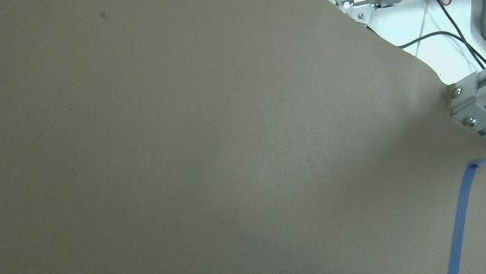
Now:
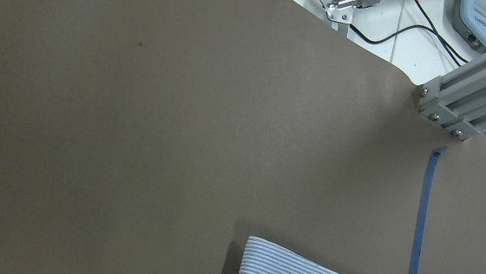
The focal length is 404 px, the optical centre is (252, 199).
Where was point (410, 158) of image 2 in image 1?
[442, 171]
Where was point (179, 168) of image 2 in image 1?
[141, 169]
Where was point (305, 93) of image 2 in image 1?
[312, 86]
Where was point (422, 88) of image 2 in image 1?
[454, 87]
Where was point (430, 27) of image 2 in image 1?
[457, 34]
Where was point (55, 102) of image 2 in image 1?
out of view
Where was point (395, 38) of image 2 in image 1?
[418, 44]
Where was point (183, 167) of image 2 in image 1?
[148, 169]
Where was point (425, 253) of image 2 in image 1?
out of view
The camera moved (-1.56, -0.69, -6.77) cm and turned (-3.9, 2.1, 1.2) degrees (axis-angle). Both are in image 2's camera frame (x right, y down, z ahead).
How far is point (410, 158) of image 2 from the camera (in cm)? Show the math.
Match in image 1: (442, 171)
Lens distortion: small
With the camera's turn undone = (442, 171) rotated by (3.9, -2.1, -1.2) degrees = (425, 140)
Parallax in y = 140 − 158 = -18 px
Pixels from centre = 140 − 199 = -59 px
Depth = (focal length × move down − pixels from centre × move ahead) ÷ parallax = (404 × (-0.69) − (-59) × (-6.77)) ÷ (-18) = (-278.76 − 399.43) ÷ (-18) = -678.19 ÷ (-18) = 37.7 cm
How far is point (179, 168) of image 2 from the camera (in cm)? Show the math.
Match in image 1: (141, 169)
Lens distortion: small
With the camera's turn undone = (141, 169) rotated by (3.9, -2.1, -1.2) degrees = (123, 143)
Parallax in x = 123 − 179 = -56 px
Pixels from centre = 123 − 252 = -129 px
Depth = (focal length × move right − pixels from centre × move ahead) ÷ parallax = (404 × (-1.56) − (-129) × (-6.77)) ÷ (-56) = (-630.24 − 873.33) ÷ (-56) = -1503.57 ÷ (-56) = 26.8 cm
